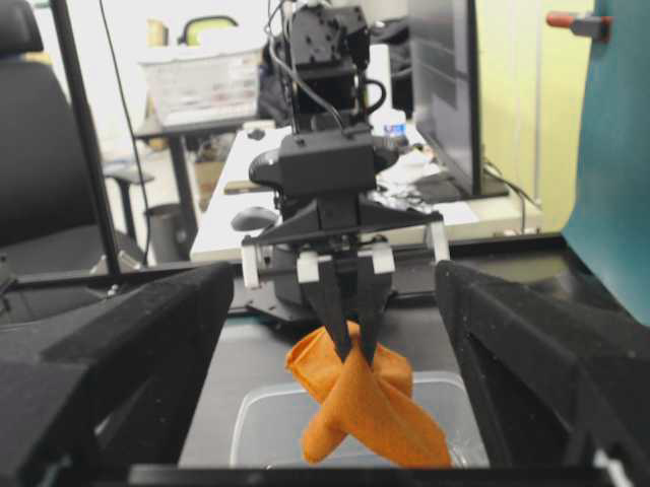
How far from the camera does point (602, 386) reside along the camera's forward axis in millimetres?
86

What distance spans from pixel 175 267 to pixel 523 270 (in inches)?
19.79

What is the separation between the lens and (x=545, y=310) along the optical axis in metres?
0.110

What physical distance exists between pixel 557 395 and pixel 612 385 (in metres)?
0.018

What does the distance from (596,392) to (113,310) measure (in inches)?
2.98

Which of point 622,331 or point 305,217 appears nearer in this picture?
point 622,331

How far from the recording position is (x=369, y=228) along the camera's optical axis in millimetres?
464

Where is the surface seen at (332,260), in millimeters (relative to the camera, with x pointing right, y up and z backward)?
(8, -5, -446)

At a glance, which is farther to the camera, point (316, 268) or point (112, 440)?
point (316, 268)

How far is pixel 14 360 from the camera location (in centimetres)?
8.7

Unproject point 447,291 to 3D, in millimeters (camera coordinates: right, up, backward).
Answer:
(30, -9, -156)

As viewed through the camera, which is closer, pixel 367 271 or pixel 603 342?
pixel 603 342

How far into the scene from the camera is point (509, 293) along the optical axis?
0.123 meters

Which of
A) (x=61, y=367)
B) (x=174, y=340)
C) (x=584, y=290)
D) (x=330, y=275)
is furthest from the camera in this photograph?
(x=584, y=290)

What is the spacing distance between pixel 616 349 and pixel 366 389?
290 millimetres

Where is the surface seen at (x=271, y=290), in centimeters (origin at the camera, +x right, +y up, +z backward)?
(-6.3, -4.8, -84.0)

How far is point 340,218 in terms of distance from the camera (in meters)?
0.454

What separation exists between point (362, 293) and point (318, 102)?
0.570 ft

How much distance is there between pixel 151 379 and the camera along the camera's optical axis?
12.6 centimetres

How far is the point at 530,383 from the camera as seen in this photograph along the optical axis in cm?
11.2

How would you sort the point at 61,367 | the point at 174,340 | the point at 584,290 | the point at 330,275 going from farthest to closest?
the point at 584,290, the point at 330,275, the point at 174,340, the point at 61,367

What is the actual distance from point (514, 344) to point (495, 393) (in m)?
0.015

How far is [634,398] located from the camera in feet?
0.262
